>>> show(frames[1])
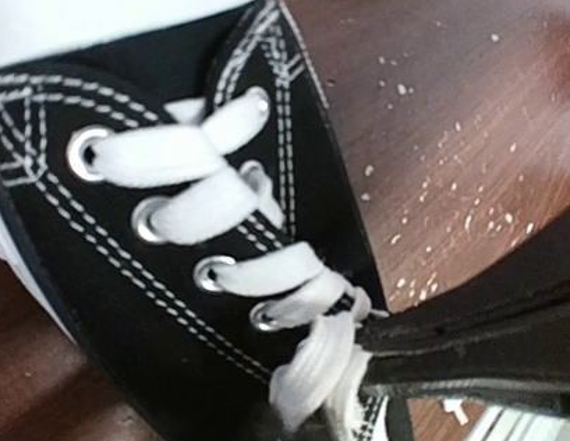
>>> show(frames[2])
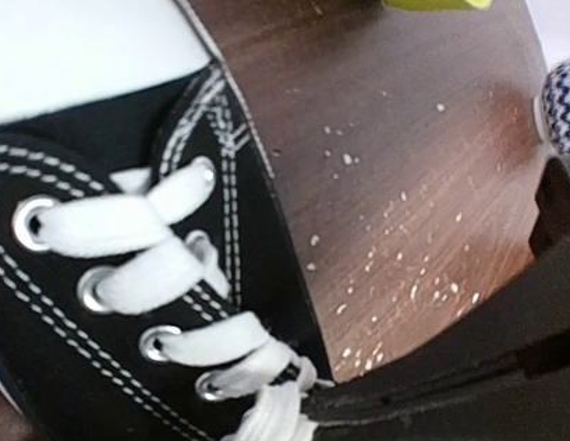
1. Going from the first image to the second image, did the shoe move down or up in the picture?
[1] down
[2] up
[1] down
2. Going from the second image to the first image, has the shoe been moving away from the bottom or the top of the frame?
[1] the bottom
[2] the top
[1] the bottom
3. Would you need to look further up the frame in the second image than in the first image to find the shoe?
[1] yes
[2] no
[2] no
